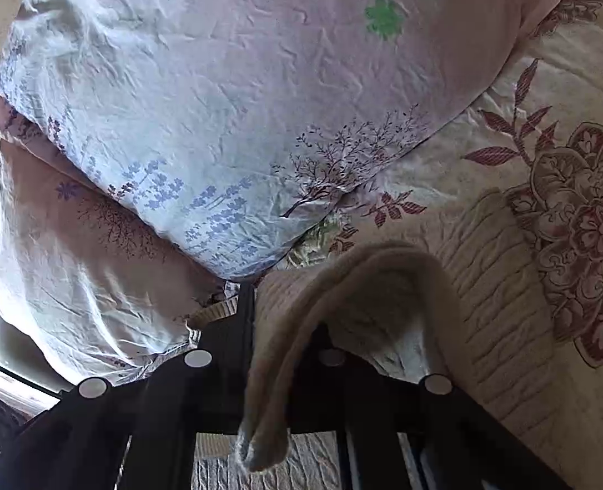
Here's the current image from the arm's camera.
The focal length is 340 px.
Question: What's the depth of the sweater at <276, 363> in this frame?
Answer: 0.079 m.

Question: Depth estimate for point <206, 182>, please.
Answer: 0.246 m.

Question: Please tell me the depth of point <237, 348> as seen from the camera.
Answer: 0.087 m.

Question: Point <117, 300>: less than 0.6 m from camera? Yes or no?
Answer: Yes.

